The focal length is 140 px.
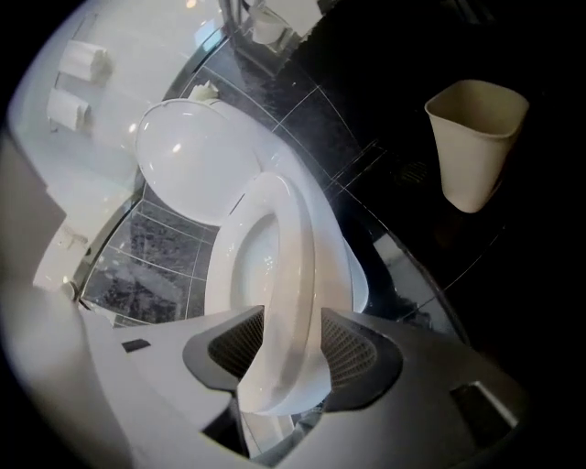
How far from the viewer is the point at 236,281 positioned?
0.353 meters

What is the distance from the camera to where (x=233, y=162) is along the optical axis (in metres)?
0.342

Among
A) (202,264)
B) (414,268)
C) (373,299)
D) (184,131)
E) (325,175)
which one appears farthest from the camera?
(325,175)

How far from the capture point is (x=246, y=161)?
343 millimetres

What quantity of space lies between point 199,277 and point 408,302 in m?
0.821

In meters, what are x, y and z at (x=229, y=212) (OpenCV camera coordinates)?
(-0.206, -0.083, 0.411)

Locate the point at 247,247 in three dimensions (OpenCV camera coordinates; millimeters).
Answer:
(-133, 27, 383)

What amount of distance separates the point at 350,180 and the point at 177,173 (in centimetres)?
72.3

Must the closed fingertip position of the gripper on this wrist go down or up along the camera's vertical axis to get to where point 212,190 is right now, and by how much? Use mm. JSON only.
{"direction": "up", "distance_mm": 200}

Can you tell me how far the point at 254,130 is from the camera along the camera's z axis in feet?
1.097

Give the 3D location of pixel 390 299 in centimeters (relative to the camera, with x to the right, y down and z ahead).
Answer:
(30.4, 19.2, 36.6)

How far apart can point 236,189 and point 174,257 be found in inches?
18.25

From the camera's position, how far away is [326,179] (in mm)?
709

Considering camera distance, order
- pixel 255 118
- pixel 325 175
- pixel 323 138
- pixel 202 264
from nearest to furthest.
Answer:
pixel 255 118, pixel 323 138, pixel 202 264, pixel 325 175

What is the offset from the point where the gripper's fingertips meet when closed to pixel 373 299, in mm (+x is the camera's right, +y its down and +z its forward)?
(270, 153, 298)

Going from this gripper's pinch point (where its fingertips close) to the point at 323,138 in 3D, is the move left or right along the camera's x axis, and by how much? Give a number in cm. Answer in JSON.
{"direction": "right", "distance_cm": 14.4}

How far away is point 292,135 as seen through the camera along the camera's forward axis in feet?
1.720

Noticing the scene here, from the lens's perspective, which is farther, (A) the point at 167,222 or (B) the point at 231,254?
(A) the point at 167,222

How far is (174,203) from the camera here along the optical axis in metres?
0.385

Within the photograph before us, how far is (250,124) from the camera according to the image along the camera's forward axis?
33.2cm

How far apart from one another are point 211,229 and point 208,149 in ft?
1.905

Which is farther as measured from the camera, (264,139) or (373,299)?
(373,299)

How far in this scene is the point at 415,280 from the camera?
0.331 metres

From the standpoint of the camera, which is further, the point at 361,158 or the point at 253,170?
the point at 361,158

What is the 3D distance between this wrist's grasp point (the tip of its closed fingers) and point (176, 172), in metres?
0.500

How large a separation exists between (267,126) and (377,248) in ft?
2.132

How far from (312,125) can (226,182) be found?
1.493ft
